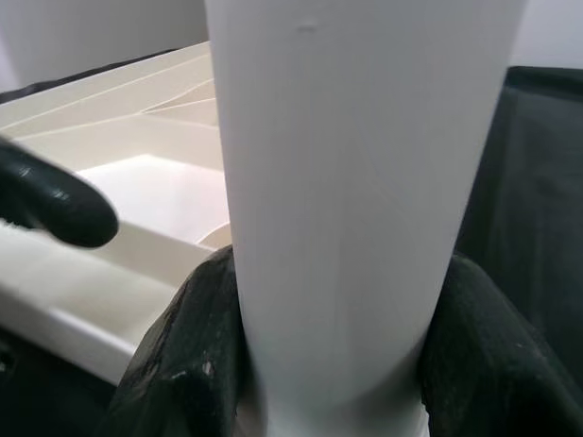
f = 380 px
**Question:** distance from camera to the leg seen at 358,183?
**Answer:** Roughly 5.1 centimetres.

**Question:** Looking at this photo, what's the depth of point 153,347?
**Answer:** Roughly 6.2 centimetres.

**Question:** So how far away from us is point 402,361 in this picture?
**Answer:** Roughly 6.5 centimetres.

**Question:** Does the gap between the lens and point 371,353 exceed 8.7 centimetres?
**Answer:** No.

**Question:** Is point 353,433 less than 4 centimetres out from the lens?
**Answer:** No.

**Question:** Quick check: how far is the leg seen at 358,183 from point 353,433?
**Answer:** Roughly 4.7 centimetres.

